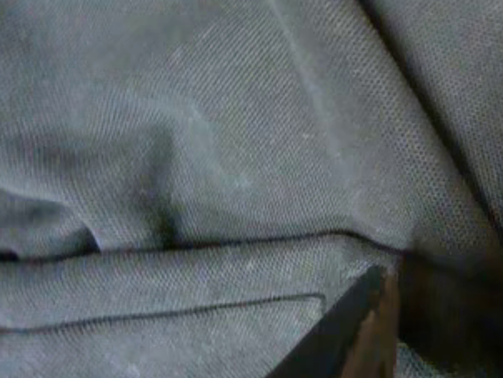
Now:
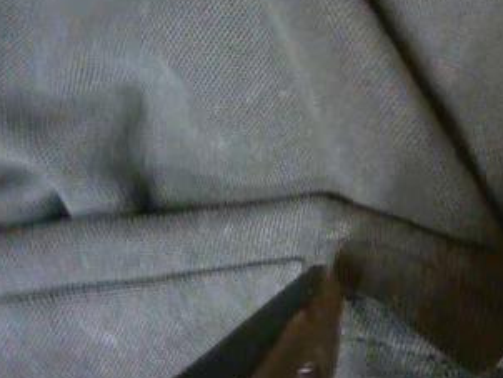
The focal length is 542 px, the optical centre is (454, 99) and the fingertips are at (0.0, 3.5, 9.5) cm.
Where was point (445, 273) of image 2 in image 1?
[463, 313]
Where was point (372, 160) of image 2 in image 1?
[392, 203]
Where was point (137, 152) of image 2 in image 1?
[164, 189]
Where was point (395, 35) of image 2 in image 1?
[415, 85]
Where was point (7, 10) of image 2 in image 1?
[46, 53]
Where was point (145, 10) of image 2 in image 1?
[178, 56]
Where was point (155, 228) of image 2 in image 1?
[181, 263]
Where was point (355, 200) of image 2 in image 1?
[374, 239]
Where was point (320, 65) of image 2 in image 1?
[345, 113]
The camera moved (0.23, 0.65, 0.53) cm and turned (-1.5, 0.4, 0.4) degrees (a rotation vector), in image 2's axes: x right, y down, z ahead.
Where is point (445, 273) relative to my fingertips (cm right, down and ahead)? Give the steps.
Match in image 1: (463, 313)
Lens distortion: small
Corrected for the turn = (463, 313) rotated by (1.5, -0.4, -0.4) degrees = (461, 297)
Parallax in y = 297 - 273 = 24 px
Pixels from centre = 297 - 99 = 198 px
Depth = (focal length * move down - pixels from centre * move ahead) / parallax = (542 * 0.65 - 198 * 0.53) / 24 = (352.3 - 104.94) / 24 = 247.36 / 24 = 10.3 cm
Right of the camera = (x - centre x) * depth / focal length = (445 - 454) * 10.3 / 542 = -0.2 cm
Down from the camera = (y - centre y) * depth / focal length = (273 - 99) * 10.3 / 542 = 3.3 cm
Offset = (right, down, depth) - fingertips = (-0.2, 3.3, 10.3) - (0.0, 3.5, 9.5) = (-0.2, -0.2, 0.8) cm
Would closing now pinch that exact spot? maybe
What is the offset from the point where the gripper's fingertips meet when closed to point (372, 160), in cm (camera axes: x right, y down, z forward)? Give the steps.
Match in image 1: (392, 203)
Lens distortion: small
Corrected for the turn = (392, 203) rotated by (1.5, -0.4, -0.4) degrees = (389, 189)
Parallax in y = 189 - 160 = 29 px
Pixels from centre = 189 - 99 = 90 px
Depth = (focal length * move down - pixels from centre * move ahead) / parallax = (542 * 0.65 - 90 * 0.53) / 29 = (352.3 - 47.7) / 29 = 304.6 / 29 = 10.5 cm
Right of the camera = (x - centre x) * depth / focal length = (372 - 454) * 10.5 / 542 = -1.6 cm
Down from the camera = (y - centre y) * depth / focal length = (160 - 99) * 10.5 / 542 = 1.2 cm
Offset = (right, down, depth) - fingertips = (-1.6, 1.2, 10.5) - (0.0, 3.5, 9.5) = (-1.6, -2.3, 1.0) cm
Would closing now pinch that exact spot? no
